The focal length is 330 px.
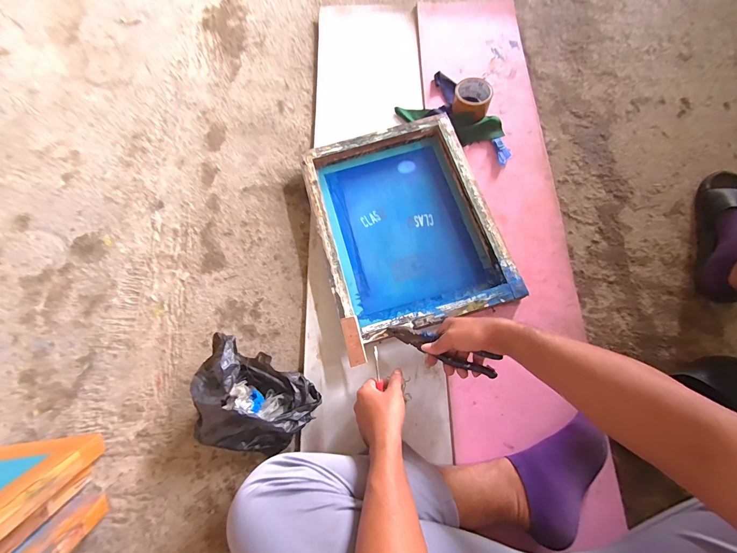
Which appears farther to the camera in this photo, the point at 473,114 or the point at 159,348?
the point at 473,114

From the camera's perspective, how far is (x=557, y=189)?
74.2 centimetres

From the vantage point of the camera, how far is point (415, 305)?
0.666m

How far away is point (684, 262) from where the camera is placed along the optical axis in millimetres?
668

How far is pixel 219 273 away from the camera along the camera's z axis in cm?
72.1

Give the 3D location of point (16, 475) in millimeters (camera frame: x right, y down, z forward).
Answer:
(-556, 314, 522)

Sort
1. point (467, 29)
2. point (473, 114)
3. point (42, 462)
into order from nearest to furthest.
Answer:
point (42, 462), point (473, 114), point (467, 29)

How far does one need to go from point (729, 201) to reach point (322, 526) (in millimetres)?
922

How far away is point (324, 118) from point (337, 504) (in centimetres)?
80.4

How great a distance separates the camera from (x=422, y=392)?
61.6cm

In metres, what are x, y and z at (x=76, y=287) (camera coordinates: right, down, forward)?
(-0.635, 0.024, 0.717)

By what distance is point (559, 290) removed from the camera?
649 mm

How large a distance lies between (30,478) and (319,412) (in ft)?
1.442

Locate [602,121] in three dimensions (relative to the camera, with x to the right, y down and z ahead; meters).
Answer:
(0.555, -0.368, 0.785)

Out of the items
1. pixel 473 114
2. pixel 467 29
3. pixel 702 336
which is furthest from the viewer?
pixel 467 29

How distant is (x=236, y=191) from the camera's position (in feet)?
2.558

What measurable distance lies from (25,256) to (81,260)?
130mm

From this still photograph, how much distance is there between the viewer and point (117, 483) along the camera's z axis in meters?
0.591

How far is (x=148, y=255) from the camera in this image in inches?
29.13

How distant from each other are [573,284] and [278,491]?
0.628 metres

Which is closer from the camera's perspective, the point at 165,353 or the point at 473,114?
the point at 165,353

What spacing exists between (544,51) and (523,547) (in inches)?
42.46

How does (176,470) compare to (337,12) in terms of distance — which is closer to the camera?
(176,470)
